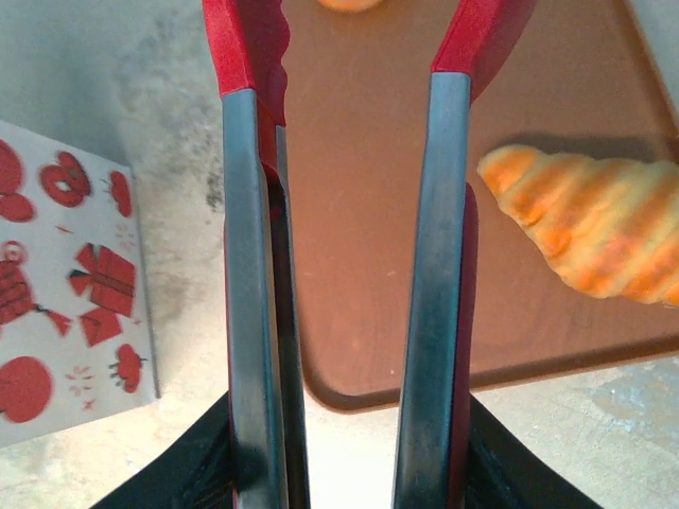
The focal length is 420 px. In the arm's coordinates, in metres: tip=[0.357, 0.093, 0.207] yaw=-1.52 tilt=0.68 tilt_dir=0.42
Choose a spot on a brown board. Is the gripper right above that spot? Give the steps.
Brown board: at (576, 89)
Where the gripper would land: (346, 393)
Error right in the image ≈ 0.102 m
Error up in the image ≈ 0.160 m
Image right, in the arm's axes = (cos(yaw), sin(yaw)) = (cos(-1.52), sin(-1.52)) = (0.051, -0.999)
Image up, in the arm's axes = (-sin(yaw), cos(yaw)) = (0.999, 0.051)
Move = error right × image right + error up × image up = 0.102 × (0.051, -0.999) + 0.160 × (0.999, 0.051) = (0.165, -0.094) m
Goal = tip + move = (0.357, 0.093) + (0.165, -0.094) = (0.522, -0.001) m
Length of the move = √(0.165² + (-0.094)²) = 0.190 m
Lined up (within 0.02 m)? 0.190 ≥ 0.02, so no
